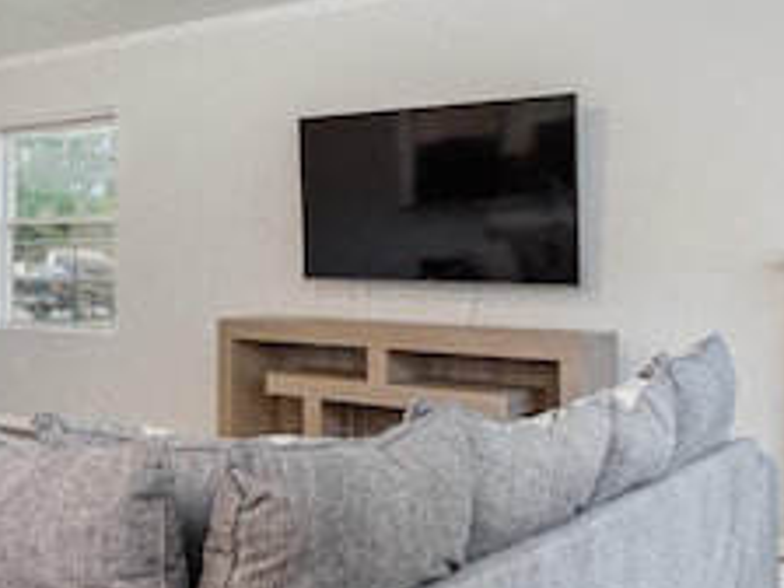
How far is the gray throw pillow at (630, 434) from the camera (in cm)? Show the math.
Edge pixels: (636, 376), (613, 499)
Real size: about 27.8 cm
Apparent size = sqrt((636 - 613)^2 + (499 - 376)^2) = 125 px
Focal length: about 1050 px
Depth = focal length * real size / apparent size = 1050 * 27.8 / 125 = 233.5 cm
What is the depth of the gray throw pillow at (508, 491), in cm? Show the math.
Edge pixels: (402, 425), (612, 425)
Real size: about 38.5 cm
Apparent size = 612 - 402 = 210 px
Depth = focal length * real size / apparent size = 1050 * 38.5 / 210 = 192.5 cm
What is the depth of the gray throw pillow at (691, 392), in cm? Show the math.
Edge pixels: (663, 353), (701, 457)
Real size: about 28.2 cm
Apparent size = sqrt((701 - 663)^2 + (457 - 353)^2) = 111 px
Depth = focal length * real size / apparent size = 1050 * 28.2 / 111 = 266.8 cm
